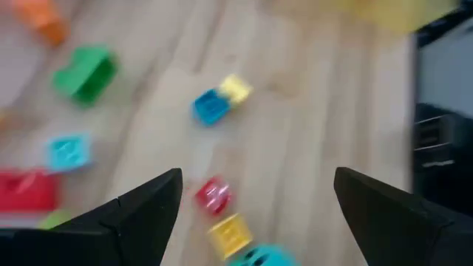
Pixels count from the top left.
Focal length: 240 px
The true width of the red two-stud plastic block seen at (212,196) is 3.5 cm.
In camera coordinates, the blue block seen at (211,103) has a depth of 28.0 cm.
The estimated depth of the red two-stud plastic block seen at (212,196) from the camera is 25.6 cm.
Lengthwise, the green block seen at (81,80) comes in at around 6.5 cm.
The estimated width of the blue block seen at (211,103) is 3.6 cm.
